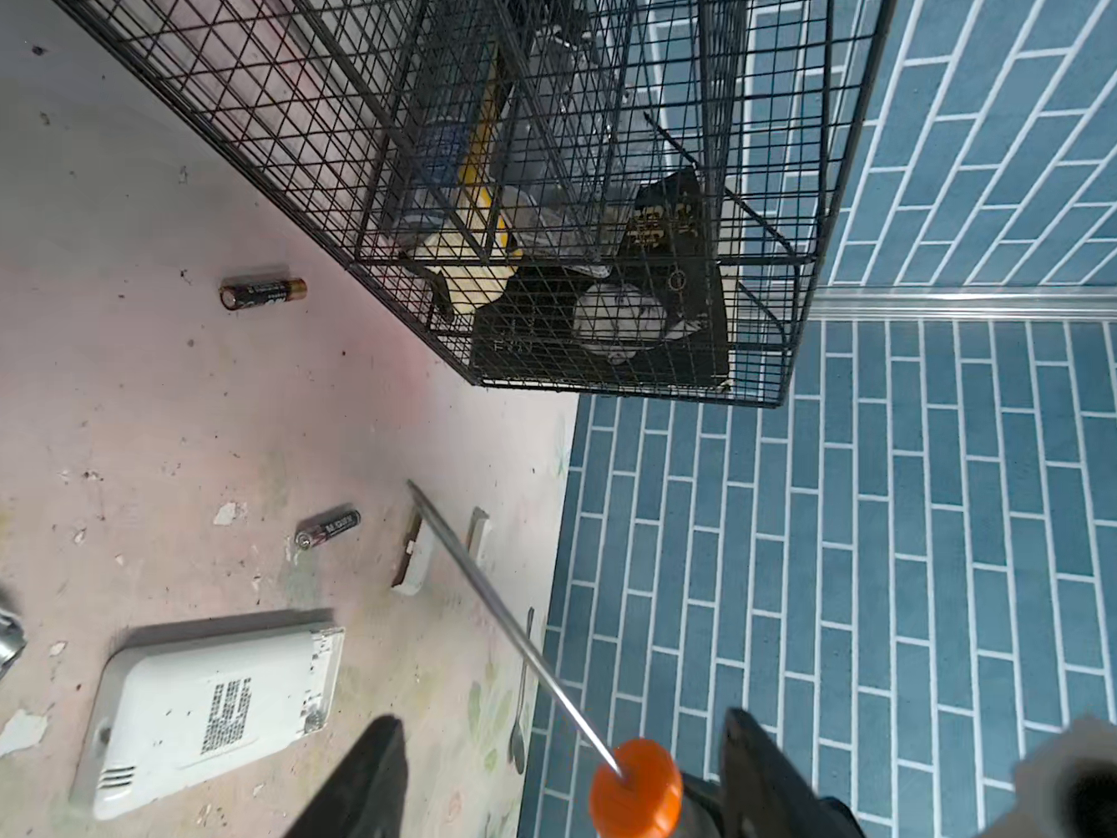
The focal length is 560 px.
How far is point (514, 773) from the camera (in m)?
0.65
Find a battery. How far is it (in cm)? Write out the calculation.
Location: (248, 293)
Edges: (219, 298), (306, 287)
Span in pixels = √((306 − 219)² + (298 − 287)²) = 88 px
Actual span ≈ 4.0 cm
Distance = focal length × actual span / span in pixels = 560 × 4.0 / 88 = 25.5 cm
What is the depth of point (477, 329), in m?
0.43
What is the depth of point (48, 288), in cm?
18.7
